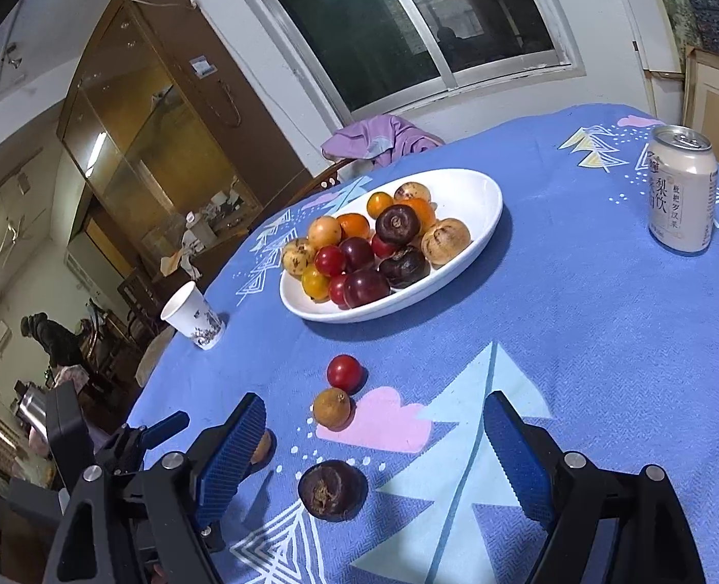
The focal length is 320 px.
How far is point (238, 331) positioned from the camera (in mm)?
411

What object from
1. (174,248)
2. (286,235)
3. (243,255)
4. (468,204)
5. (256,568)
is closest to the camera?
(256,568)

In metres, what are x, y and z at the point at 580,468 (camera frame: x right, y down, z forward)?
(0.058, 0.046, 0.058)

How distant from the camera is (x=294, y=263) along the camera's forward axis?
346mm

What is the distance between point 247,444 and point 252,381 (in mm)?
236

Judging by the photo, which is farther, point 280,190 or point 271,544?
point 280,190

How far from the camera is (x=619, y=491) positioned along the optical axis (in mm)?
50

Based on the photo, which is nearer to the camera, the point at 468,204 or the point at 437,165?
the point at 468,204

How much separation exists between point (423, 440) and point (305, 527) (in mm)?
101

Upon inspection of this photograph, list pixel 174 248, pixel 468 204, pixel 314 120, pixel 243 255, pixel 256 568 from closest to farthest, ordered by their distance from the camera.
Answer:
pixel 256 568 → pixel 468 204 → pixel 243 255 → pixel 314 120 → pixel 174 248

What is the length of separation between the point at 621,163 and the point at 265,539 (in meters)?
0.51

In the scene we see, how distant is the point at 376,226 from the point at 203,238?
129.2cm

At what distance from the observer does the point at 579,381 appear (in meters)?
0.15

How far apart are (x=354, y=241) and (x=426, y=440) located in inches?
8.16

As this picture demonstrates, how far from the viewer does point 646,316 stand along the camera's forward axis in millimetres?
144

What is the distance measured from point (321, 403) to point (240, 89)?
1.50 metres

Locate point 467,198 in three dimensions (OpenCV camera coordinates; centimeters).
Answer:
(12.0, -10.7, 33.1)

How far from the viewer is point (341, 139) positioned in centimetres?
111.5

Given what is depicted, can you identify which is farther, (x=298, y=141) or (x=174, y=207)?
(x=174, y=207)

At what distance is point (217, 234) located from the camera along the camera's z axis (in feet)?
4.54

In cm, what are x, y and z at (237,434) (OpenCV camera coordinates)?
(-3.9, 4.4, 8.7)

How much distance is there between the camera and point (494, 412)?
0.329ft

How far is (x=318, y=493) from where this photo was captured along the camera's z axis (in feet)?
0.52
